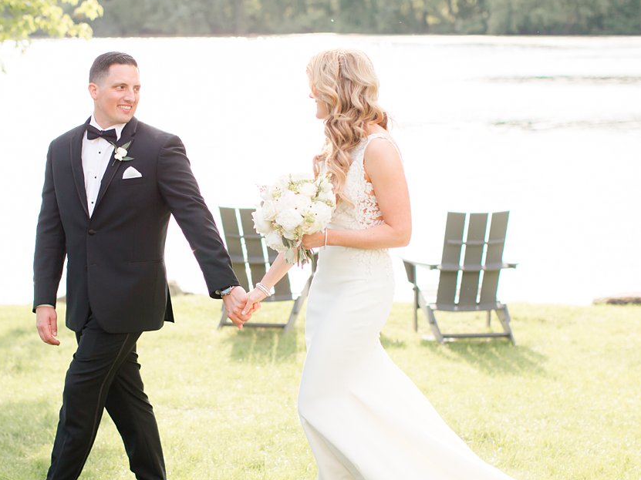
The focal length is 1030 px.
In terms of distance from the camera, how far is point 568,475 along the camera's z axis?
5.73 m

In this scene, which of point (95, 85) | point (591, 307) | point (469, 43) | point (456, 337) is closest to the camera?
point (95, 85)

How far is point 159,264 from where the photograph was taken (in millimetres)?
4792

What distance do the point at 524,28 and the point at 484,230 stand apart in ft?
149

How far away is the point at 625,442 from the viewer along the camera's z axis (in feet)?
21.0

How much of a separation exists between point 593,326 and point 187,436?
218 inches

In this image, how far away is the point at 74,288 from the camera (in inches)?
186

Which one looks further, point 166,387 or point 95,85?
point 166,387

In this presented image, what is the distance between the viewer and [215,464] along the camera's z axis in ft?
19.1

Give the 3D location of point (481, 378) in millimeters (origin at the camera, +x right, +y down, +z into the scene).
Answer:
(1242, 1077, 8189)

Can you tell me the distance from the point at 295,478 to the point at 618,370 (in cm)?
388

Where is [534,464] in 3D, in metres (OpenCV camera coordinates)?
(1.18, 1.26, 5.91)

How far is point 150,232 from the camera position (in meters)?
4.73

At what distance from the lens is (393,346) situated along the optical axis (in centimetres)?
933

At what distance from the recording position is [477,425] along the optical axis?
6.71 m

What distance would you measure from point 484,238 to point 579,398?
2.67 meters

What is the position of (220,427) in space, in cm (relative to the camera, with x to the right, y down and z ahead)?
(-64, 119, 655)

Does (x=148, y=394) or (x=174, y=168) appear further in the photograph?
(x=148, y=394)

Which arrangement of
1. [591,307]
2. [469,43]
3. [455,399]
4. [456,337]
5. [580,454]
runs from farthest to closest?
[469,43], [591,307], [456,337], [455,399], [580,454]

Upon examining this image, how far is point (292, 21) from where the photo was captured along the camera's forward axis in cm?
5359

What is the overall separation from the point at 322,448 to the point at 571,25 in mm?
51273

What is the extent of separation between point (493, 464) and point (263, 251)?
4.35 meters

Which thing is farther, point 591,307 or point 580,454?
point 591,307
